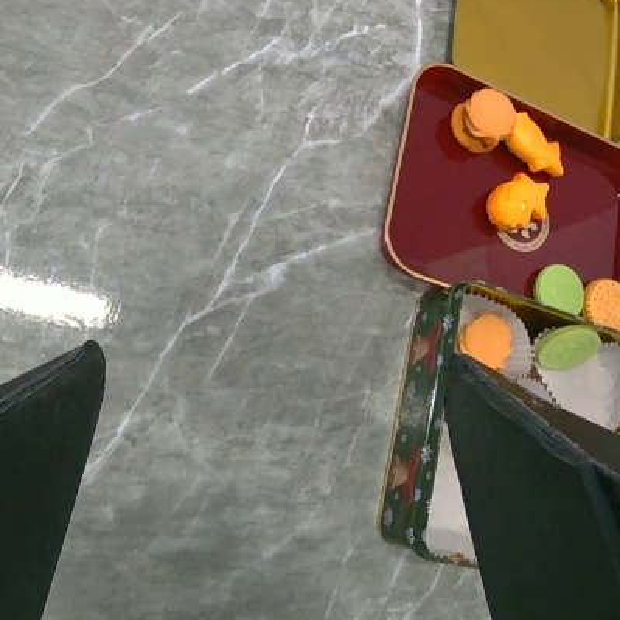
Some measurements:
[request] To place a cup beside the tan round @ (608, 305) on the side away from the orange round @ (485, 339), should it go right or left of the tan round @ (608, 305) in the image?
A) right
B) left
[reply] A
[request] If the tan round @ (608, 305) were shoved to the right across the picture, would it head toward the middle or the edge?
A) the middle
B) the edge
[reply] B
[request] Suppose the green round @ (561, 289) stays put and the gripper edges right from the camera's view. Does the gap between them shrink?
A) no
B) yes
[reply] B
